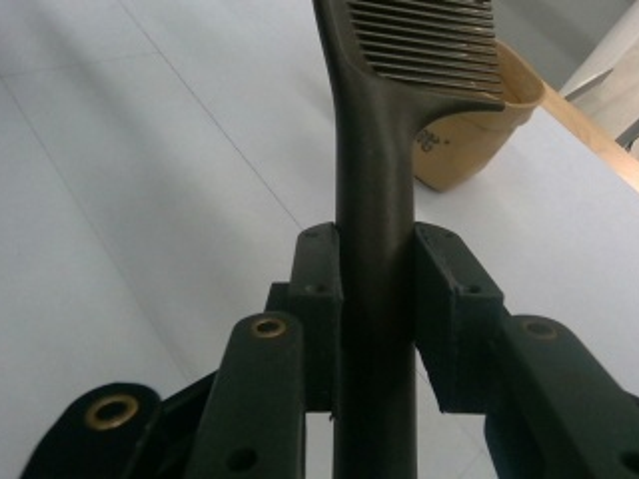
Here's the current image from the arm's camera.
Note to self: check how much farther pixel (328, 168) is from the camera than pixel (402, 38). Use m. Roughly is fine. 0.18
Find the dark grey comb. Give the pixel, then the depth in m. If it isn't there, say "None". (382, 128), 0.09 m
